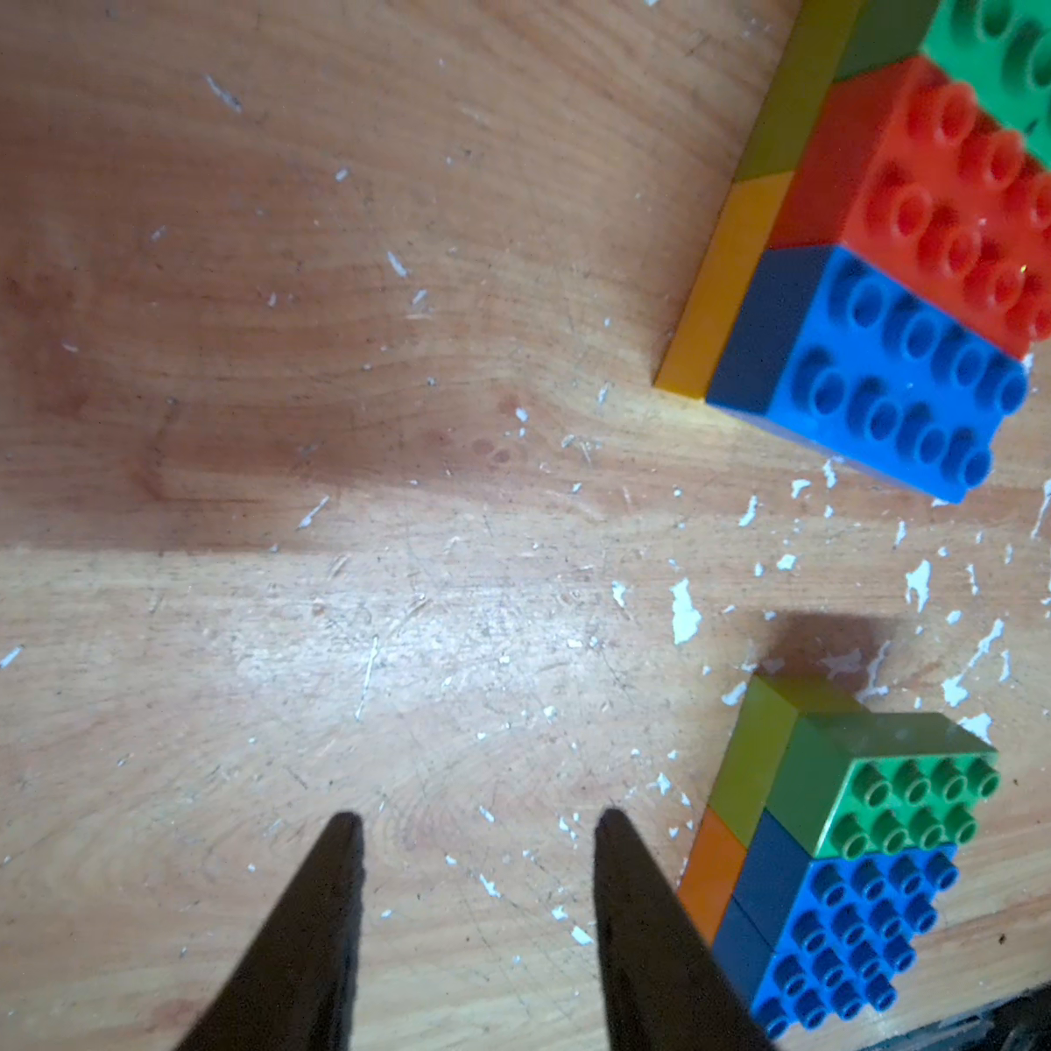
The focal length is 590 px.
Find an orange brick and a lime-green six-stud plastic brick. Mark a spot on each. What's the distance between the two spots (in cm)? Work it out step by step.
Orange brick: at (716, 851), depth ≈ 19.8 cm
Lime-green six-stud plastic brick: at (880, 786), depth ≈ 16.2 cm
Offset in the image plane ≈ 4.7 cm
Depth offset = 19.8 - 16.2 = 3.6 cm
Distance = sqrt(offset in the image plane^2 + depth offset^2) = sqrt(4.7^2 + 3.6^2) = 5.9 cm
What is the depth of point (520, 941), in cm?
19.5
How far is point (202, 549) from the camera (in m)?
0.127
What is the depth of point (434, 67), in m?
0.114
